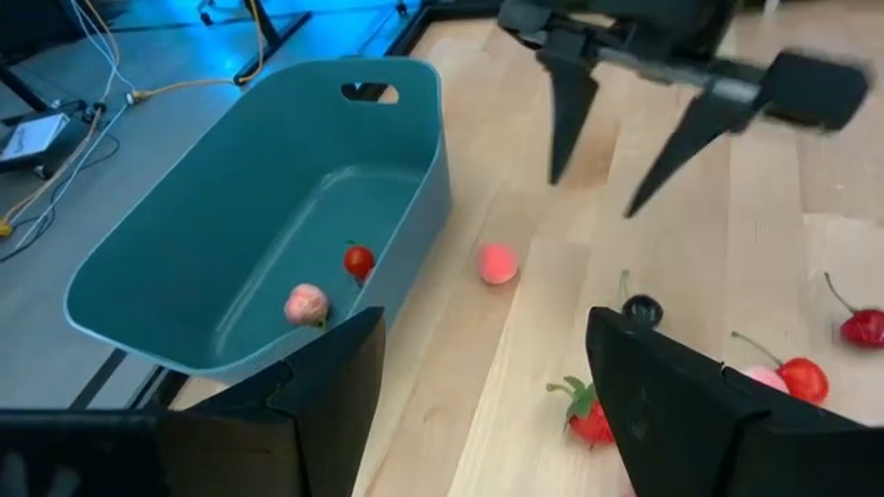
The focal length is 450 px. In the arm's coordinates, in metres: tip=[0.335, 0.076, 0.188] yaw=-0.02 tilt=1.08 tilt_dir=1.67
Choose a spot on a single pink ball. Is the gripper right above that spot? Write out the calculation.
Single pink ball: pixel (499, 265)
Spot straight below the gripper: below the image
Gap right in the image ≈ -0.008 m
Gap up in the image ≈ 0.159 m
Image right, in the arm's axes = (cos(yaw), sin(yaw)) = (cos(-0.02), sin(-0.02)) = (1.000, -0.020)
Image up, in the arm's axes = (-sin(yaw), cos(yaw)) = (0.020, 1.000)
Move = gap right · image right + gap up · image up = -0.008 · (1.000, -0.020) + 0.159 · (0.020, 1.000) = (-0.005, 0.159) m
New position = tip + move = (0.335, 0.076) + (-0.005, 0.159) = (0.330, 0.235) m
Length of the move = √((-0.005)² + 0.159²) = 0.159 m
Lined up (within 0.02 m)? 0.159 ≥ 0.02, so no
